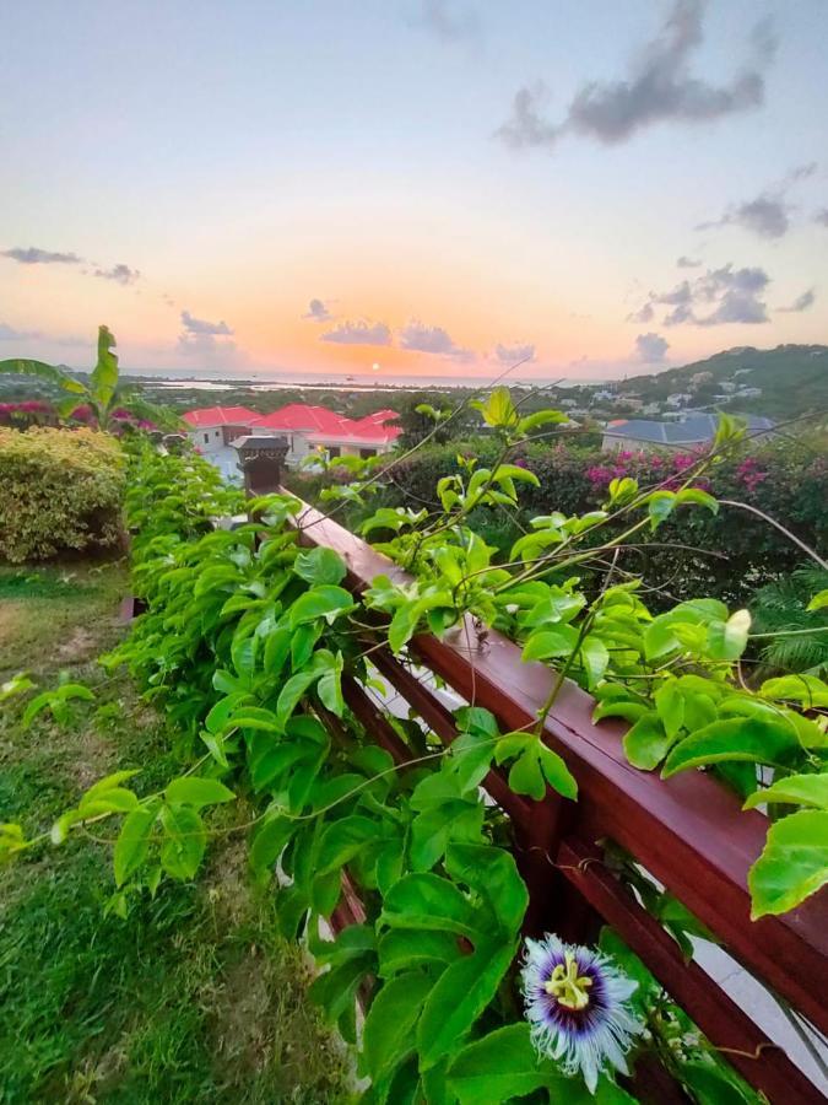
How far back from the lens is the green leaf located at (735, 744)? 37.8 cm.
